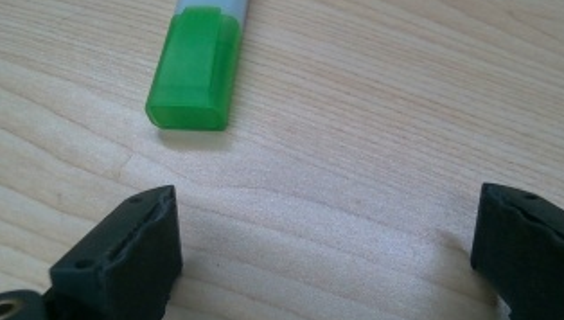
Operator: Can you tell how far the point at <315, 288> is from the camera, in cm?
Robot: Roughly 10.1 centimeters.
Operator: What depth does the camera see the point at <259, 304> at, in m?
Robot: 0.100 meters.
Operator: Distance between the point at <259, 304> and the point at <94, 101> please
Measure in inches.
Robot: It comes to 3.5 inches.
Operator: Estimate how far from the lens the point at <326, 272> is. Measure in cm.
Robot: I'd say 10.4 centimeters.
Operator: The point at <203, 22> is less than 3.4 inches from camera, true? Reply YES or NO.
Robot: NO
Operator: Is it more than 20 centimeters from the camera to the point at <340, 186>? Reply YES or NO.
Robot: NO
